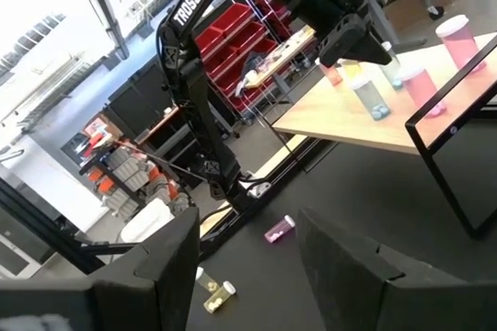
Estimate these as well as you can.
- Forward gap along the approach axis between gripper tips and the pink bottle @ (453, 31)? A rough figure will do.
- 10 in.
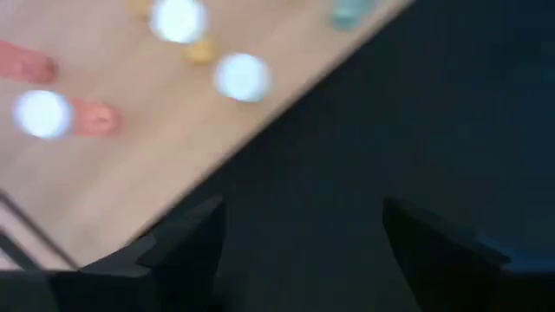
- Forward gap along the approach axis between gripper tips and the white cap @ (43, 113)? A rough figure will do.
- 2 in.
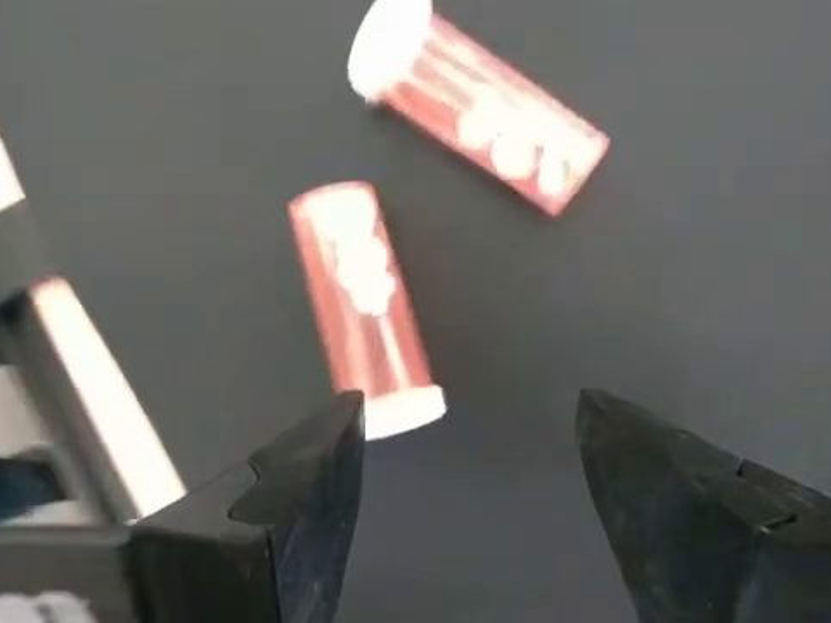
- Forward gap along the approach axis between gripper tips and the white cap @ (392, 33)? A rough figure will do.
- 3 in.
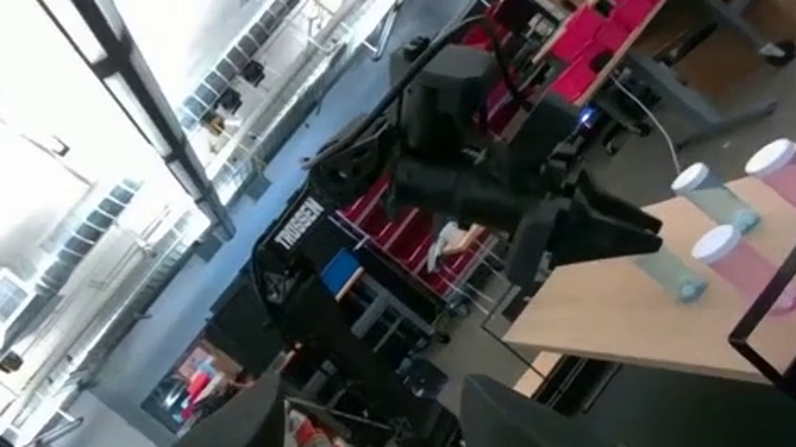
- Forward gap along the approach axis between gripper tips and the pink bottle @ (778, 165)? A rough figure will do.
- 10 in.
